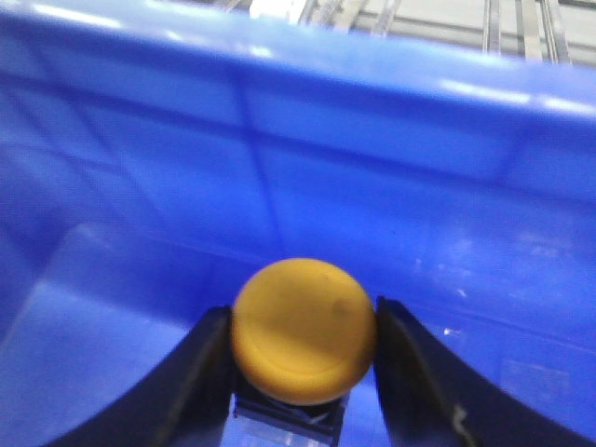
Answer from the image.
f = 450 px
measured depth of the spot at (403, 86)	0.097 meters
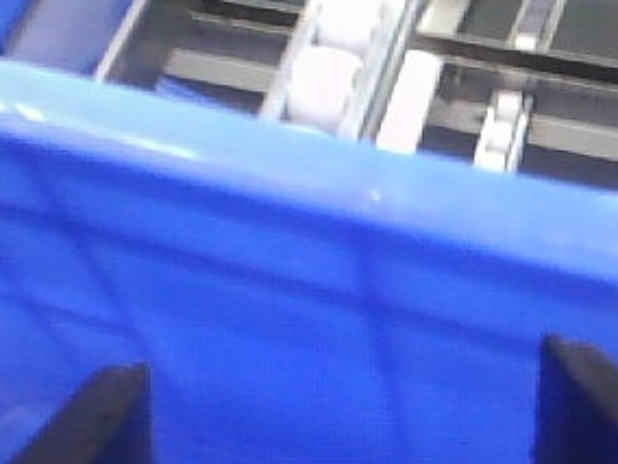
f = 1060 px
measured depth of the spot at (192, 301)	0.220 meters
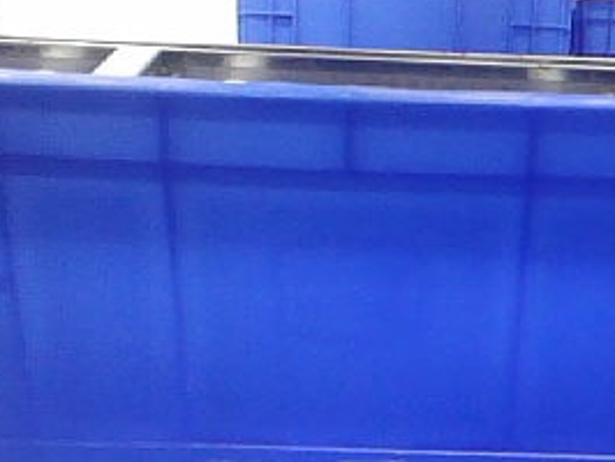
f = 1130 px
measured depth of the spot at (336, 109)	0.398 meters
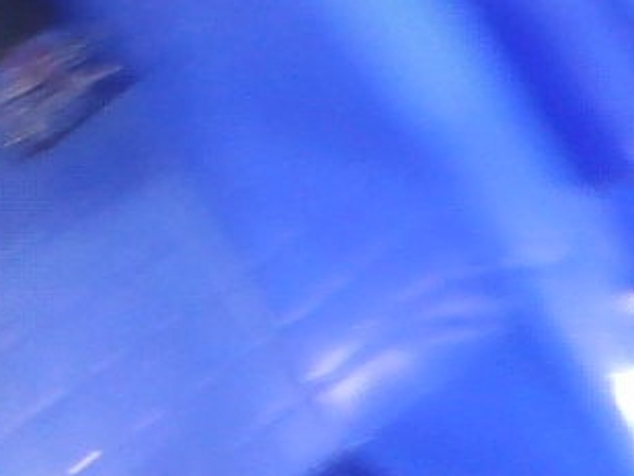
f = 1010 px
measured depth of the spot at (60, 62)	0.277 meters
